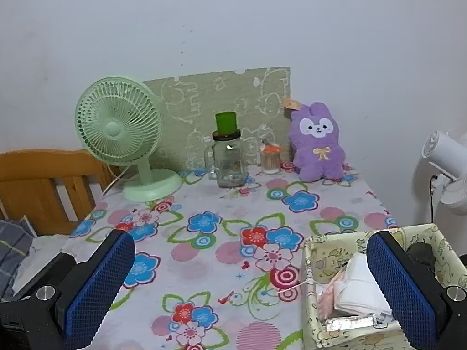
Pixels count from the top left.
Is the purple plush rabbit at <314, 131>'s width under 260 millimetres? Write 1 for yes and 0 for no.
1

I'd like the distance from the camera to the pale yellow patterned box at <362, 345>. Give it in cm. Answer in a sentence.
Looking through the camera, the pale yellow patterned box at <362, 345> is about 20.8 centimetres away.

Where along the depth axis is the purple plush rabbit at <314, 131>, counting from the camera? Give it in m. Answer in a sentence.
The estimated depth of the purple plush rabbit at <314, 131> from the camera is 0.713 metres.

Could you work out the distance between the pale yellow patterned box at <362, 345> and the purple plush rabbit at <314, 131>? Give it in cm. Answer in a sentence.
The segment joining the pale yellow patterned box at <362, 345> and the purple plush rabbit at <314, 131> has a length of 56.2 centimetres.

